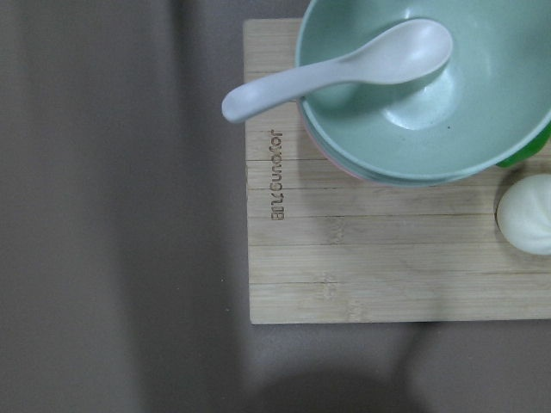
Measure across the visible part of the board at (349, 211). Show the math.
True span ≈ 19.6 cm
Edges: (247, 213), (494, 210)
Apparent span = √((494 − 247)² + (213 − 210)²) = 247 px
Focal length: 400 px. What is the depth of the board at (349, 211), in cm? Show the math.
Depth = focal length × true span / apparent span = 400 × 19.6 / 247 = 31.7 cm
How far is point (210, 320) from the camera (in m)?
0.330
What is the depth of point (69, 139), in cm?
32.5
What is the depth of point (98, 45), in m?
0.320
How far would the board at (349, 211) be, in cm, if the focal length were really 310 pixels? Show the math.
Depth = focal length × true span / apparent span = 310 × 19.6 / 247 = 24.6 cm
